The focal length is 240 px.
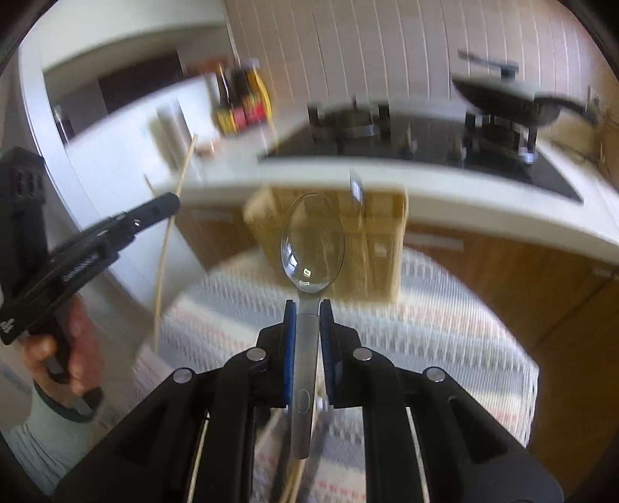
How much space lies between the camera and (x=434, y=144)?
0.419 meters

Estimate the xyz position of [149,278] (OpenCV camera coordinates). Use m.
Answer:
(-0.487, 0.083, 0.605)

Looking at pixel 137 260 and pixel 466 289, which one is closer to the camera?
pixel 466 289

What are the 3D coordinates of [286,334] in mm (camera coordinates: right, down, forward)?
(-9, 34, 93)

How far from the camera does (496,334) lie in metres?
0.234

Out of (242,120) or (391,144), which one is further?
(242,120)

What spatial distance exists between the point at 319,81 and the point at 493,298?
2.942ft

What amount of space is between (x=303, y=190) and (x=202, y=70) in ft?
2.566

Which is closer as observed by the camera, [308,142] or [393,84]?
[308,142]

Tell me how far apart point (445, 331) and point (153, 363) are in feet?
1.534

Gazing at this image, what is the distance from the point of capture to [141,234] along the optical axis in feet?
1.851

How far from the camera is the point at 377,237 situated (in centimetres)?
23.1

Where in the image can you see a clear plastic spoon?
[312,242]

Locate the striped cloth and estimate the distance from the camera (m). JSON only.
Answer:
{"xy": [445, 321], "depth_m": 0.274}

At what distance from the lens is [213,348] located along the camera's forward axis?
1.067ft

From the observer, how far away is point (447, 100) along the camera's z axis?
0.603 m

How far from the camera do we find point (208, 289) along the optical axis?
41.3cm

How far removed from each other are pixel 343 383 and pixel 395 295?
0.250 m

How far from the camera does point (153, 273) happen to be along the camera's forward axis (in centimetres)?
61.7
